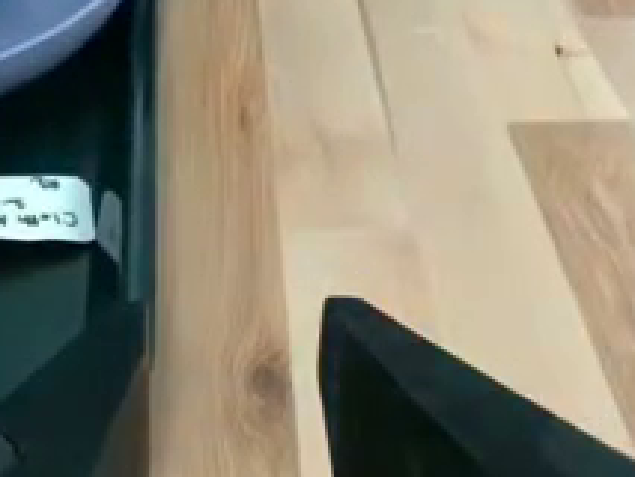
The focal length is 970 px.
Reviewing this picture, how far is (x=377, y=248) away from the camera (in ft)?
1.055

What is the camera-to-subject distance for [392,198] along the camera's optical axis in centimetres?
34.1

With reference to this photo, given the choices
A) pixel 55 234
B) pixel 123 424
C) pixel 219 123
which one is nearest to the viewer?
pixel 123 424

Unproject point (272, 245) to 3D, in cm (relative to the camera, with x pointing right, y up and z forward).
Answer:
(-1.6, -0.2, 32.0)

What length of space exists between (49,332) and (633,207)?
0.199 m

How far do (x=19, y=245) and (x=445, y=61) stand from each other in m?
0.197

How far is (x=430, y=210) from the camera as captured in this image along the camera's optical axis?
337 millimetres

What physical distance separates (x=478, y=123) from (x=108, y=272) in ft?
0.520

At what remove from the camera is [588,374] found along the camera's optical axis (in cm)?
29.0

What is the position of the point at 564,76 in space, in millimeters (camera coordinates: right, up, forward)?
(96, 66, 402)

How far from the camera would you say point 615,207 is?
0.344m

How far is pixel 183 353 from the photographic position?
0.929 ft

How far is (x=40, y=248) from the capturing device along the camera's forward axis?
11.76 inches

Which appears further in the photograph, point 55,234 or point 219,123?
point 219,123

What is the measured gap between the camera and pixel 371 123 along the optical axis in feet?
1.220

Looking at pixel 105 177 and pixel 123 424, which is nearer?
pixel 123 424

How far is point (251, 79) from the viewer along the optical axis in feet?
1.281

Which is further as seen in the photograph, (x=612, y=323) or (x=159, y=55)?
(x=159, y=55)

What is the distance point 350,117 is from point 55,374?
0.299 metres

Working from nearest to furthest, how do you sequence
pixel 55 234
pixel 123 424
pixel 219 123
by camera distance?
pixel 123 424 → pixel 55 234 → pixel 219 123

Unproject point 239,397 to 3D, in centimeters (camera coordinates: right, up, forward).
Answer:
(-2.3, -4.4, 27.3)

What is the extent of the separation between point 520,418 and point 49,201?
253 mm
